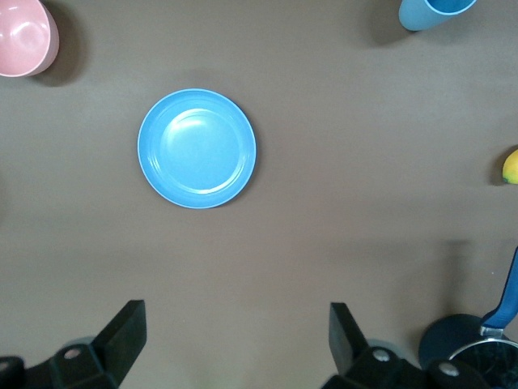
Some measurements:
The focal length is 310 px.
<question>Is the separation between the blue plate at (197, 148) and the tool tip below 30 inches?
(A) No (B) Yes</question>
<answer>B</answer>
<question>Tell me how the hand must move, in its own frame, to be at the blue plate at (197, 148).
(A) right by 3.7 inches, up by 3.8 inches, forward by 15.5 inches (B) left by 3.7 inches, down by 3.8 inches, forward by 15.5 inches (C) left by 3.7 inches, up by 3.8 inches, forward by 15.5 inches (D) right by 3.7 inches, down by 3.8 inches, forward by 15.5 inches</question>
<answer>C</answer>
